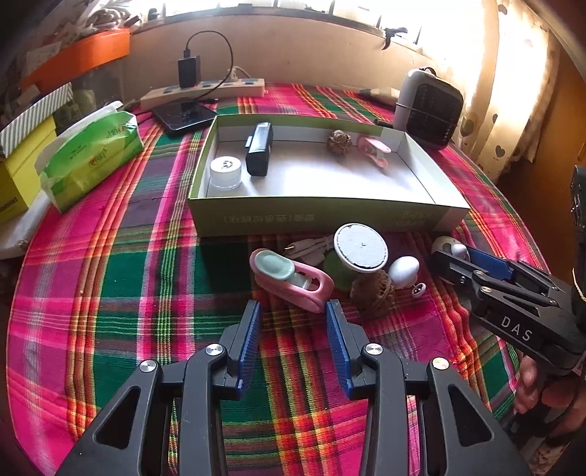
1. Can you tell how far the white disc at column 361, row 251 is from the camera?
4.9 in
2. Can you tell how far the power strip at column 205, row 92 is from the camera?
12.8 in
3. Can you tell how far the black case at column 259, row 148 is from the camera?
7.1 in
4. Can you tell how far the pink clip at column 293, row 280 is from the camera?
4.8 in
5. How wide do my fingers need to spread to hold the white disc at column 361, row 251?
1.4 in
